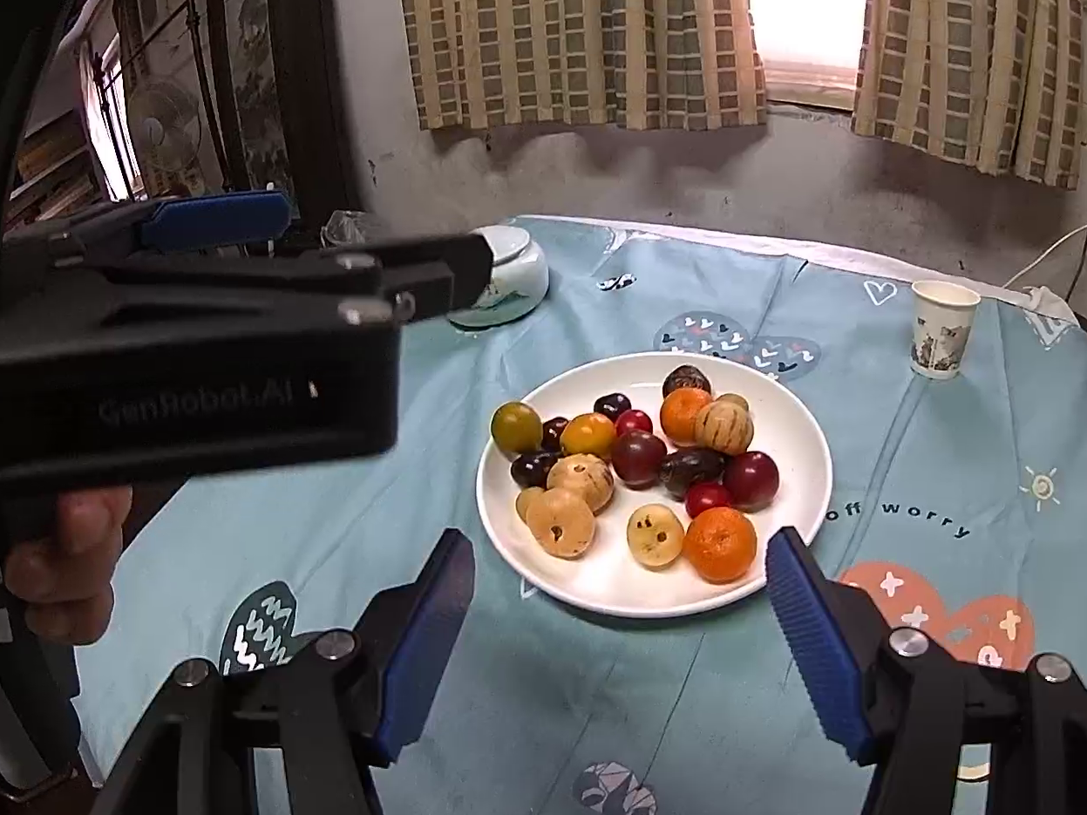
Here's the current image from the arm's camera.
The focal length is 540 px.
Q: I'd like to know which is nearer the camera: the paper cup located at (942,324) or the pale tan round fruit located at (652,533). Tell me briefly.
A: The pale tan round fruit sits closer.
Q: How far should the jaws open to grab the pale tan round fruit located at (652,533) in m? Tell me briefly.
A: Somewhere near 0.036 m.
